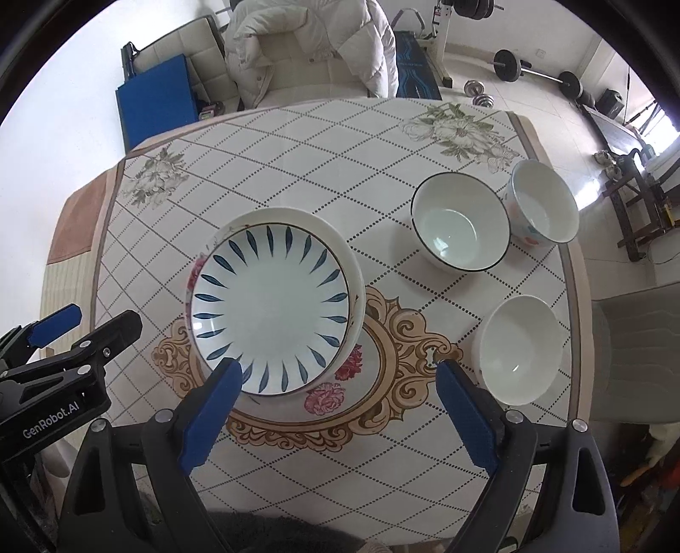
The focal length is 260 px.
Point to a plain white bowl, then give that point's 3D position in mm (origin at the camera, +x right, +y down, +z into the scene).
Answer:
(521, 349), at (225, 74, 259)

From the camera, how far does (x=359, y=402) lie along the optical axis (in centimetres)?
26.9

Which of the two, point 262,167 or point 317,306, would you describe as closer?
point 317,306

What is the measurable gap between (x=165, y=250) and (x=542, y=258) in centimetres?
54.0

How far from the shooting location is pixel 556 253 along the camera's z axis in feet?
0.894

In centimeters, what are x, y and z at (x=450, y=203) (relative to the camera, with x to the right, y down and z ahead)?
(13.6, -10.3, 28.3)

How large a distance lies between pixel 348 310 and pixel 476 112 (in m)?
0.399

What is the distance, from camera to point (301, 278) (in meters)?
0.276

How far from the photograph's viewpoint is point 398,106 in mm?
338

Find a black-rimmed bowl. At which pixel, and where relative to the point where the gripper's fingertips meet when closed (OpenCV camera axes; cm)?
(461, 228), offset (15.0, -11.1, 16.0)

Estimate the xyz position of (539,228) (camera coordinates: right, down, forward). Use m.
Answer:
(0.280, -0.085, 0.277)

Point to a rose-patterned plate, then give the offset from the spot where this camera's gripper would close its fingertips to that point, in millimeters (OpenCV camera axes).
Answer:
[347, 255], offset (8, -69, 126)

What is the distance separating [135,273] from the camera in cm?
33.2

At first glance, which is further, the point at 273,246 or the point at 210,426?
the point at 273,246

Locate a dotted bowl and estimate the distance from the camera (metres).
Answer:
(544, 209), 0.276 metres

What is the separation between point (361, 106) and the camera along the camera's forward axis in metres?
0.344

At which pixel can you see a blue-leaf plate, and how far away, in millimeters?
[272,311], 276 millimeters

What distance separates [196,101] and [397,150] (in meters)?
0.938

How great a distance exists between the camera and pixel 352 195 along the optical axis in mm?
315

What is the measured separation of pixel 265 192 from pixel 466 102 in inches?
61.92

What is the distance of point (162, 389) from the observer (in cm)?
29.3

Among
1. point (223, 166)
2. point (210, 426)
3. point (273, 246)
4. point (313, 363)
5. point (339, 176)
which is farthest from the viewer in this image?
point (223, 166)
